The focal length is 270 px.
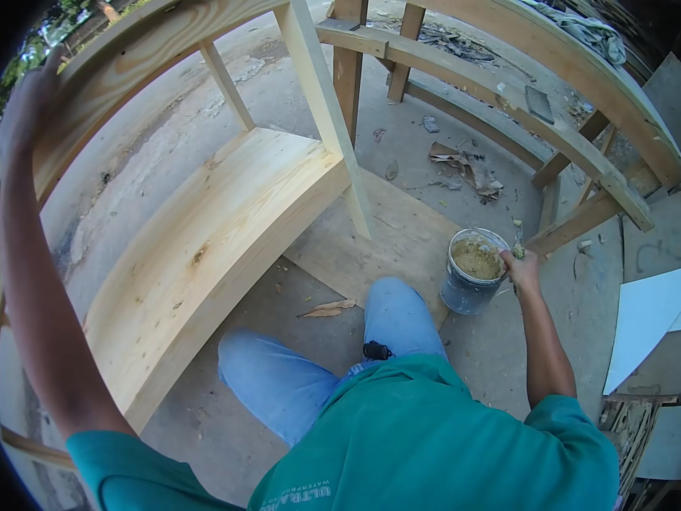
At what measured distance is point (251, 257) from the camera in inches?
16.88

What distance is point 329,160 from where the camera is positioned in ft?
1.603

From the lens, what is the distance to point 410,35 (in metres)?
0.754

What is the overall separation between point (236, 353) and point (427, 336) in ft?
1.397

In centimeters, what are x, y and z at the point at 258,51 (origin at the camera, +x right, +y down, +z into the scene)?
(-61.5, -141.5, 138.1)

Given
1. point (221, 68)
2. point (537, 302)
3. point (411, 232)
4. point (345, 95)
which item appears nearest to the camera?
point (537, 302)

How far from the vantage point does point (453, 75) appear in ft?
1.344

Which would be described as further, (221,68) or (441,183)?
(441,183)

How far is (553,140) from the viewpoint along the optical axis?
0.374m

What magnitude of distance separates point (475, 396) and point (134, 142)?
6.724ft

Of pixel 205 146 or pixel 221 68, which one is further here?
pixel 205 146

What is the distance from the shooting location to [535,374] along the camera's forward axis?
1.010ft

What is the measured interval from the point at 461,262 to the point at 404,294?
0.211 metres

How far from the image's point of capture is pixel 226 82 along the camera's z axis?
21.91 inches

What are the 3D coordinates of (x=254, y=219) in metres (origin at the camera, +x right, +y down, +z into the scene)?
(-0.152, -0.064, 0.450)

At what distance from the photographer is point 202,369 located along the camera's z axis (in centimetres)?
74.6

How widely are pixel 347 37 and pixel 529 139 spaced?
1.296 m

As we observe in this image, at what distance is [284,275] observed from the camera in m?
0.855

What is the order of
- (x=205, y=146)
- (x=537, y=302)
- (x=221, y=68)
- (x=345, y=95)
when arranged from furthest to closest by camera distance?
(x=205, y=146) > (x=345, y=95) > (x=221, y=68) > (x=537, y=302)

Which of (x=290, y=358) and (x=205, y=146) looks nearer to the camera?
(x=290, y=358)

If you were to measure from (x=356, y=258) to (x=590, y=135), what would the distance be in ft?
3.384

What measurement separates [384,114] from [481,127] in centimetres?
50.8

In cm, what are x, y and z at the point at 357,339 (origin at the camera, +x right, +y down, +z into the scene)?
(5.0, 25.8, 78.9)
